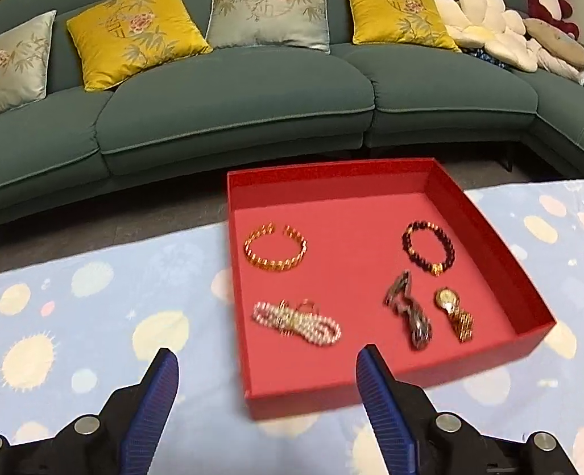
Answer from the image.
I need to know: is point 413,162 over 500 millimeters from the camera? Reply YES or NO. NO
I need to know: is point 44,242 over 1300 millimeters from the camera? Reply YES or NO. NO
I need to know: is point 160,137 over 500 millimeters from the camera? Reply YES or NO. YES
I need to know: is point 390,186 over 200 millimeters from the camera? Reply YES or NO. YES
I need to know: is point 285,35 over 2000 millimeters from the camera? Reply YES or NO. NO
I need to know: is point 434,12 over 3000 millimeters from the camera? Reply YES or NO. NO
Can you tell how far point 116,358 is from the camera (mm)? Around 249 millimeters
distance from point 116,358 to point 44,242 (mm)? Around 984 millimeters
